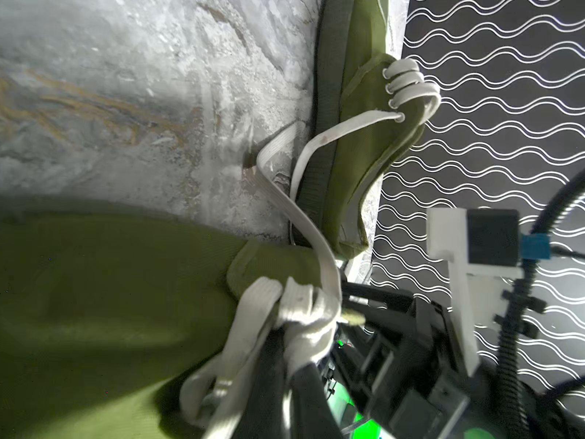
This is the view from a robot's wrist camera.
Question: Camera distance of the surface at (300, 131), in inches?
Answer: It's about 8.6 in away.

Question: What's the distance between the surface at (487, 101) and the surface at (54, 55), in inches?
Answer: Roughly 26.2 in.

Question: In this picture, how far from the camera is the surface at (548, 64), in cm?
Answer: 44.4 cm or so.

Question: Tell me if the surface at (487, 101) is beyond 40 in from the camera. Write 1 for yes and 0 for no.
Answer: 0

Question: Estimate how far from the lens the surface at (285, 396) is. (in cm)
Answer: Maybe 7.0 cm.

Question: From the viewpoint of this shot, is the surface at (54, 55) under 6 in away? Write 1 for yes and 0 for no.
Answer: 1

